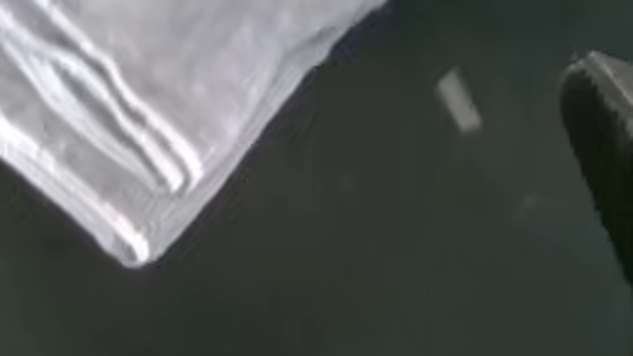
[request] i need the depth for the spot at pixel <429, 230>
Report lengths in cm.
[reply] 39.7
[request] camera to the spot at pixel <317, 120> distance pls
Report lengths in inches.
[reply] 14.5
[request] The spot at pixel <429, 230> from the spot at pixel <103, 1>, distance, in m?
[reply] 0.193
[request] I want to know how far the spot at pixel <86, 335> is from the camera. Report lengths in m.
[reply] 0.281
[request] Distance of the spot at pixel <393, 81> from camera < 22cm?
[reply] No
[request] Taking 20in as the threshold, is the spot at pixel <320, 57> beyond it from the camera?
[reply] No
